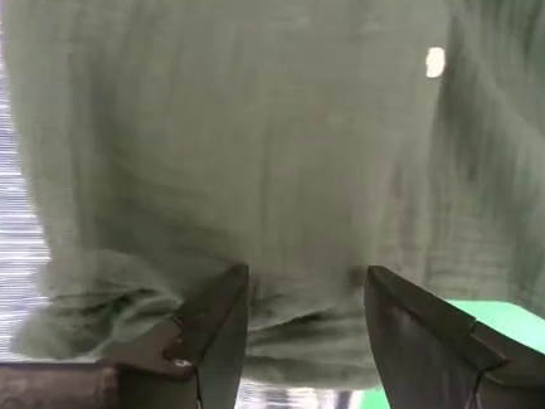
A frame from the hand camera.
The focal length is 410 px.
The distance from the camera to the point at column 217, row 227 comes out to 111 millimeters.
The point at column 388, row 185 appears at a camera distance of 119 millimeters.
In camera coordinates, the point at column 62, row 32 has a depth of 99 millimeters.
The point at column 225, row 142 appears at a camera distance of 108 millimeters.
